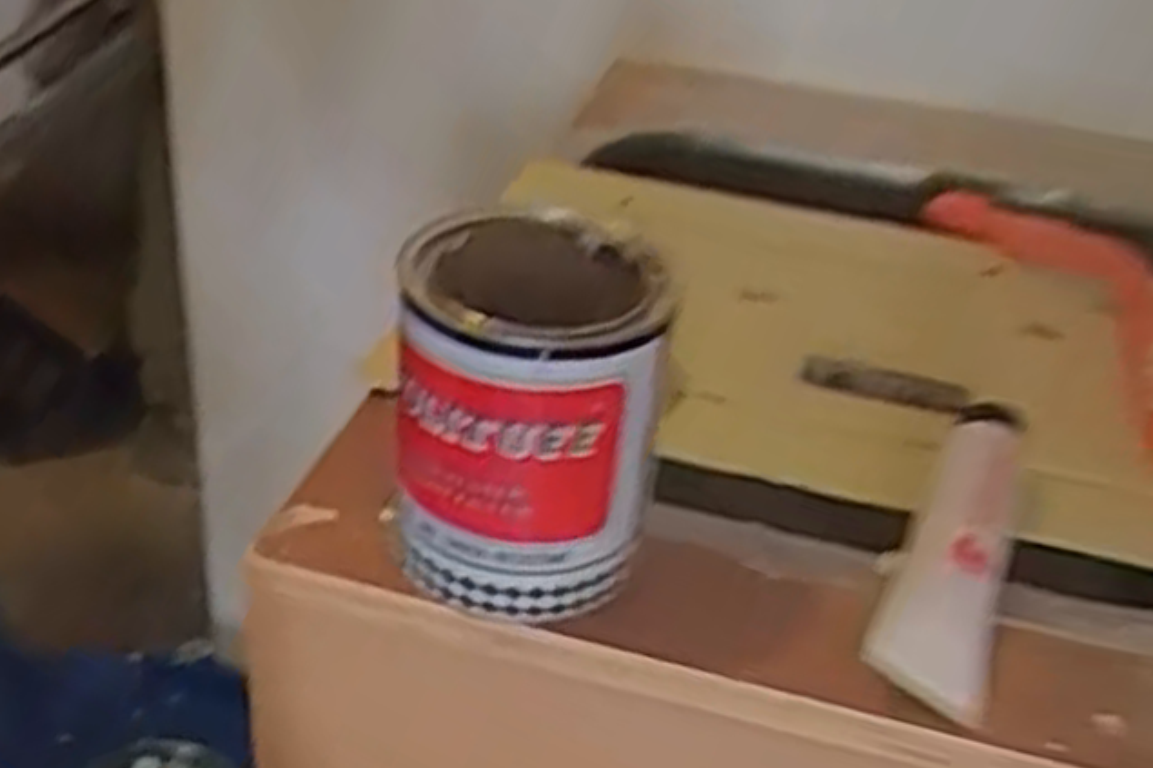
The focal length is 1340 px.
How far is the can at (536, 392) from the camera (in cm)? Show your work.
Endpoints: (536, 208), (536, 624)
Actual size ≈ 16.1 cm
Size in the image = 624 − 208 = 416 px
Distance from the camera = focal length × actual size ÷ size in the image = 1340 × 16.1 ÷ 416 = 51.9 cm
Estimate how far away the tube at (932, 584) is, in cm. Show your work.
Endpoints: (985, 401), (934, 711)
Actual size ≈ 12.5 cm
Size in the image = √((985 − 934)² + (711 − 401)²) = 314 px
Distance from the camera = focal length × actual size ÷ size in the image = 1340 × 12.5 ÷ 314 = 53.3 cm
